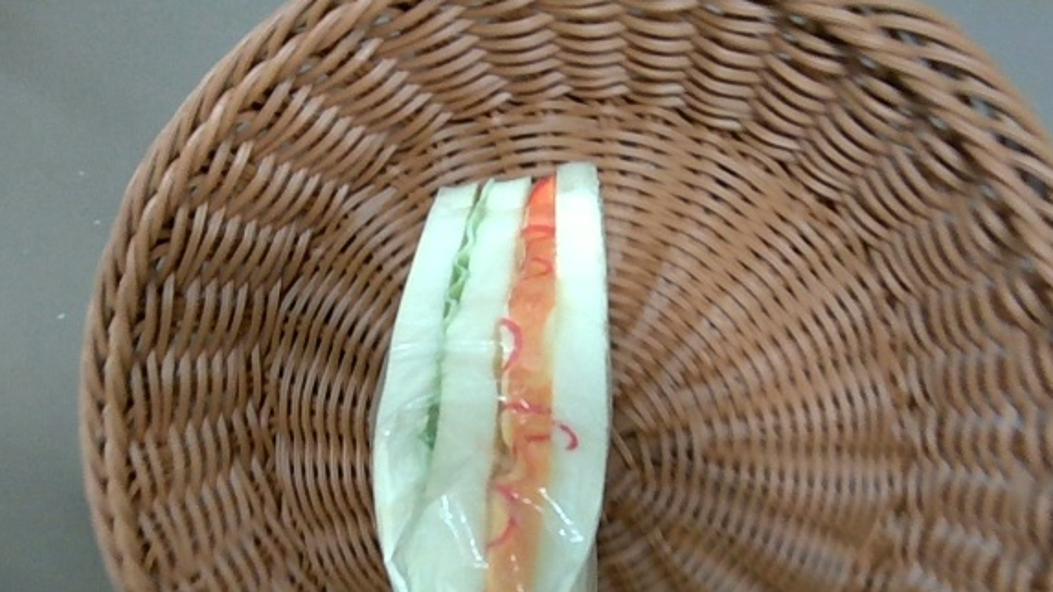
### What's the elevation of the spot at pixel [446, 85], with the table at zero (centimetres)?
2.8

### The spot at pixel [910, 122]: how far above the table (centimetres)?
5.1

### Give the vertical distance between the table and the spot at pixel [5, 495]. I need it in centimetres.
0.0

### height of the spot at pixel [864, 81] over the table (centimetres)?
5.1

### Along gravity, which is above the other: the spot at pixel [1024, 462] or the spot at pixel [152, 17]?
spot at pixel [1024, 462]

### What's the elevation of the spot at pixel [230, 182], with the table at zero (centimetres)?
4.7

